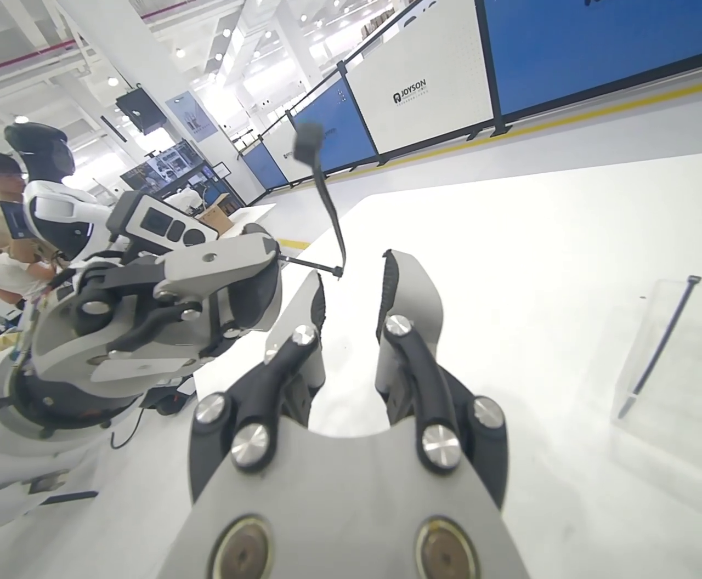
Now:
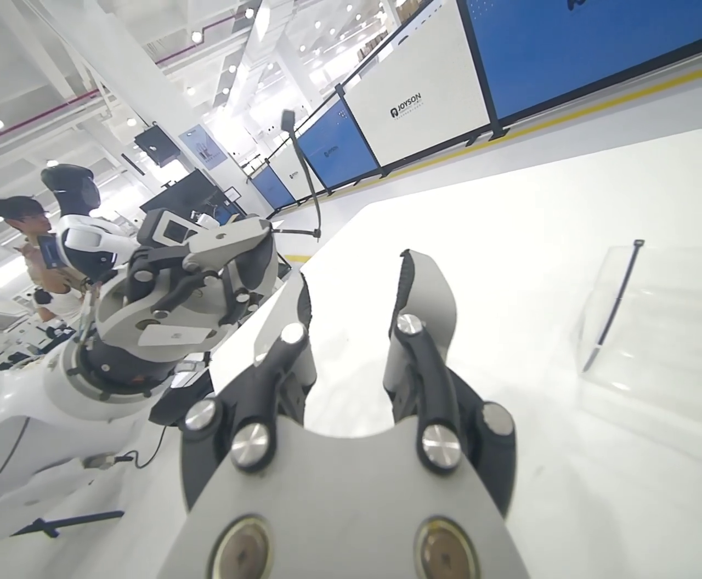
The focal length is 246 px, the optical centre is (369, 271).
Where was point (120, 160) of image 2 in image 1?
[99, 123]
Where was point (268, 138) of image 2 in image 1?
[262, 113]
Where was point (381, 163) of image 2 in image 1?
[380, 151]
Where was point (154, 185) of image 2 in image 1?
[137, 153]
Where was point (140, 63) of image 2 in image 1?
[125, 16]
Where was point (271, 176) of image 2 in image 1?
[264, 155]
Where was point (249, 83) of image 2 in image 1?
[245, 50]
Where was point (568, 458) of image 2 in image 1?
[603, 521]
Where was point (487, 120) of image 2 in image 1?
[490, 115]
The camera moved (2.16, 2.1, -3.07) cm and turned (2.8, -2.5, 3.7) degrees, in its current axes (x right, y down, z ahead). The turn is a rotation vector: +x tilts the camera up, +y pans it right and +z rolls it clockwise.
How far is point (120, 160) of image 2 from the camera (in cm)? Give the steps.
Match in image 1: (99, 123)
Lens distortion: small
Corrected for the turn = (99, 123) rotated by (-2.8, 2.5, -3.7) degrees = (120, 161)
Shift in y = 161 - 160 = 1 px, too small to triangulate
Estimated depth: about 401.0 cm
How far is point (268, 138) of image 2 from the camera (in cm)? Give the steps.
Match in image 1: (262, 113)
Lens distortion: small
Corrected for the turn = (262, 113) rotated by (-2.8, 2.5, -3.7) degrees = (268, 139)
Shift in y = 139 - 138 = 1 px, too small to triangulate
Estimated depth: about 509.4 cm
